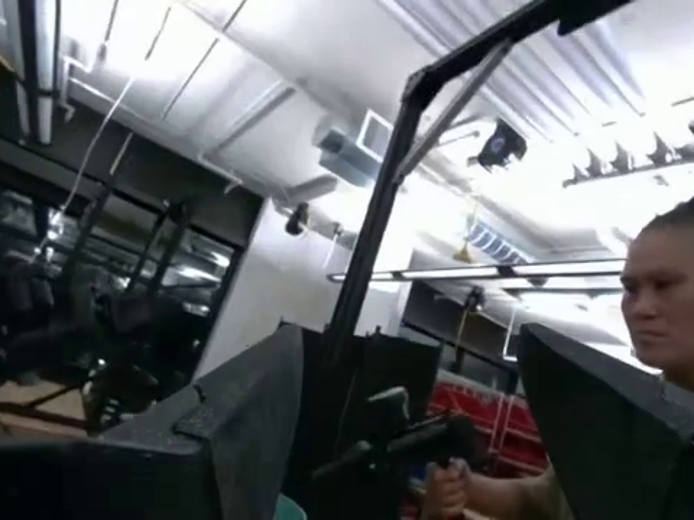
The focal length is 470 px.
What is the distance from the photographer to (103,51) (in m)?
3.39

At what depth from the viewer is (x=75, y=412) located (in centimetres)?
181.2

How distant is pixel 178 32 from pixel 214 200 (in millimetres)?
1910

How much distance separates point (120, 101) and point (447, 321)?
369.9 cm

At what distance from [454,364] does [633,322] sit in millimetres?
4400

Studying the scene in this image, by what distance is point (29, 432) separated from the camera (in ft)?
5.10

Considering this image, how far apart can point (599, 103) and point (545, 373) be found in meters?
2.59

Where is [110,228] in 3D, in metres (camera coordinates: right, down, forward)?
(-2.100, -0.276, 4.251)

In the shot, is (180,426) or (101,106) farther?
(101,106)

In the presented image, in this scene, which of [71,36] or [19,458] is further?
[71,36]

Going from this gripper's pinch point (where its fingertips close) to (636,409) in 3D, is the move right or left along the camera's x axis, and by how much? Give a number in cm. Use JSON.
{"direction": "right", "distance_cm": 2.6}

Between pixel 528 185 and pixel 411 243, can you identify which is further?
pixel 411 243

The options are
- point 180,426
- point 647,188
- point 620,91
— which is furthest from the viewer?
point 647,188

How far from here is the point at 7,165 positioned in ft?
12.91

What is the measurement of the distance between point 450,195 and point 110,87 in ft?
9.37

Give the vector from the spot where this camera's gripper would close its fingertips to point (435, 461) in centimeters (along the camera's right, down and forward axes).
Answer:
(11.8, 28.0, 57.8)

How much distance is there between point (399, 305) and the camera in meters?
4.93

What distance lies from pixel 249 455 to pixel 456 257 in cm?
444.8

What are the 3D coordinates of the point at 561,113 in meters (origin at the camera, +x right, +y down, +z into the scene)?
(1.124, -0.767, 2.392)

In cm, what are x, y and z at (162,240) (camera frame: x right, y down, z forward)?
(-170.3, -18.0, 441.2)

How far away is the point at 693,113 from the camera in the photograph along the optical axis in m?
2.07

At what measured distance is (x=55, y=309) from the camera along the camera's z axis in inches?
24.48

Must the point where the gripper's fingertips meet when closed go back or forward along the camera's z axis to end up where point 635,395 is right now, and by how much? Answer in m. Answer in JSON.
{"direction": "back", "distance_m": 0.042}

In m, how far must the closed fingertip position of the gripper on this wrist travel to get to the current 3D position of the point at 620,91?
2.49

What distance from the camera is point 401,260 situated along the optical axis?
184.59 inches

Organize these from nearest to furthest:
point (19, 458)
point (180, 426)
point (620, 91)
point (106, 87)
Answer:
1. point (19, 458)
2. point (180, 426)
3. point (620, 91)
4. point (106, 87)

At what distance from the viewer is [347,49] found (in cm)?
260.9
